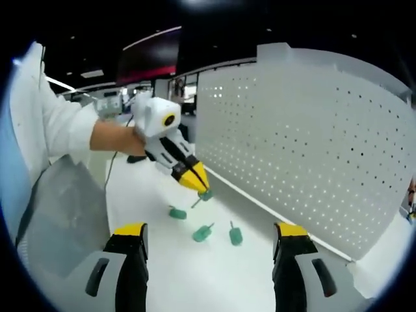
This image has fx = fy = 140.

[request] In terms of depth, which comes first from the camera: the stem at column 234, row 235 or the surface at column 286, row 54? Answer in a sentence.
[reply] The stem at column 234, row 235 is nearer.
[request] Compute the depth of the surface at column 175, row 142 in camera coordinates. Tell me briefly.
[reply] Estimated at 25.3 cm.
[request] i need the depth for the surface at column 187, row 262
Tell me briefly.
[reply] 19.9 cm or so.
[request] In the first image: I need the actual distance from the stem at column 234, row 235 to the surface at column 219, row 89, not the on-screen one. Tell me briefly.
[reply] Approximately 41.6 cm.
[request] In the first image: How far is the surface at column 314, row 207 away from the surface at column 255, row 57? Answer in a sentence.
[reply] That's roughly 373.3 cm.
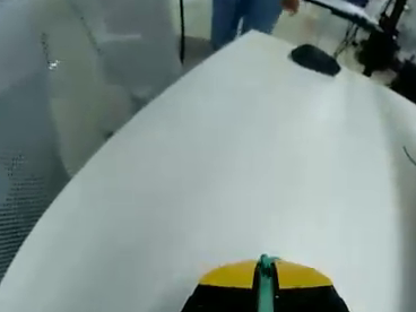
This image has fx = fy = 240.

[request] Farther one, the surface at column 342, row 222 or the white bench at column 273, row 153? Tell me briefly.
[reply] Looks like the white bench at column 273, row 153.
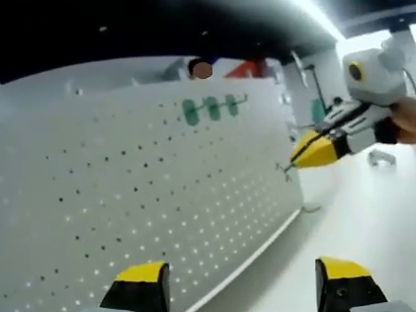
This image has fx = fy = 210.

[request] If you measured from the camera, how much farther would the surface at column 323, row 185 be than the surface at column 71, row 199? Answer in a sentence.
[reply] Depth difference is 41.9 cm.
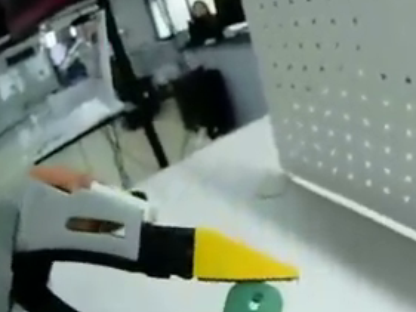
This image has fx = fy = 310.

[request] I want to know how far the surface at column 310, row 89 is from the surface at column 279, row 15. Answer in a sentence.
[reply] My estimate is 9.4 cm.
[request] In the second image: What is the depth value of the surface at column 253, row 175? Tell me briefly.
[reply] Roughly 21.0 cm from the viewpoint.
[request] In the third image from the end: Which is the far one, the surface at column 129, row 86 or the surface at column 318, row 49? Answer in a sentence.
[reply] The surface at column 318, row 49 is farther.
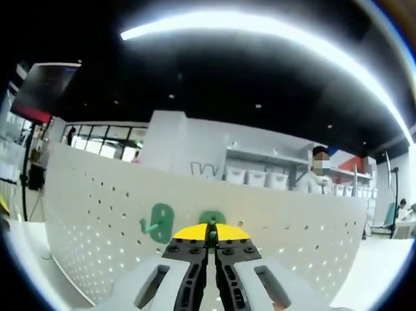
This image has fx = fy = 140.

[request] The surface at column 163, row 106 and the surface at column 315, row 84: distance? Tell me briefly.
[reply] About 284.6 cm, straight-line.
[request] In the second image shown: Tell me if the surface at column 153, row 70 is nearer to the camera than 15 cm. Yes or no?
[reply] no
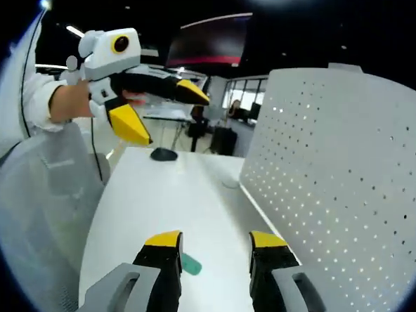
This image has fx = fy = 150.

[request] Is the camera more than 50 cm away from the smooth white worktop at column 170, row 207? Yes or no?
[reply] no
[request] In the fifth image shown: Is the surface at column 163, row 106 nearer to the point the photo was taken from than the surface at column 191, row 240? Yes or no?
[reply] no
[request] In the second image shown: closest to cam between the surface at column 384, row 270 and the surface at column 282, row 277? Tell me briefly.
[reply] The surface at column 282, row 277.
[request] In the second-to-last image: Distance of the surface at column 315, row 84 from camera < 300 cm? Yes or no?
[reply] yes
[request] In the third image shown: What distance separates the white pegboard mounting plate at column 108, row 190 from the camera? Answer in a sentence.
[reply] The depth is 25.0 cm.
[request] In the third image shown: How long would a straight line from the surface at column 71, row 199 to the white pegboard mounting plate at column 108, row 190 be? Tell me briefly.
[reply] Around 5.3 cm.
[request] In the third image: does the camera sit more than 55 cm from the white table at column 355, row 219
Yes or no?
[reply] no
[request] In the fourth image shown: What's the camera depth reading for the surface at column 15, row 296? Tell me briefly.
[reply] About 11.4 cm.
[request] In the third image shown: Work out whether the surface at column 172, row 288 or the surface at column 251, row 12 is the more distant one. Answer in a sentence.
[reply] The surface at column 251, row 12, it's more distant.
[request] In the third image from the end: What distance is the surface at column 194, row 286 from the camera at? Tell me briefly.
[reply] Maybe 33.6 cm.
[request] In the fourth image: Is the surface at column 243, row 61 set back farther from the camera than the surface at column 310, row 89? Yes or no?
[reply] yes
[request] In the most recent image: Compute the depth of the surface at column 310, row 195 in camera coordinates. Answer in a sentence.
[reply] The depth is 21.7 cm.
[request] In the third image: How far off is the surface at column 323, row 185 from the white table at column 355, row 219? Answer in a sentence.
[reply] I get 26.8 cm.
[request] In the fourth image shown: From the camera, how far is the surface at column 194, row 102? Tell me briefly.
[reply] Roughly 275.4 cm.
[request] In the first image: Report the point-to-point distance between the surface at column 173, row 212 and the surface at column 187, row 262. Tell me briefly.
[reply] About 13.6 cm.
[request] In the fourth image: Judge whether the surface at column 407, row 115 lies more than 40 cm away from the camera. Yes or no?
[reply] no
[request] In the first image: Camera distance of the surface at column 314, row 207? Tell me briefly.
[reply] Looks like 23.1 cm.
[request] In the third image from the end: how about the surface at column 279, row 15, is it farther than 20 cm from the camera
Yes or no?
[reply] yes
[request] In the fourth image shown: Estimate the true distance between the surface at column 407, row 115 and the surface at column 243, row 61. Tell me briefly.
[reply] approx 216.9 cm
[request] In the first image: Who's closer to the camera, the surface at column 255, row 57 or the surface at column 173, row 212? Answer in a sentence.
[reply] The surface at column 173, row 212 sits closer.
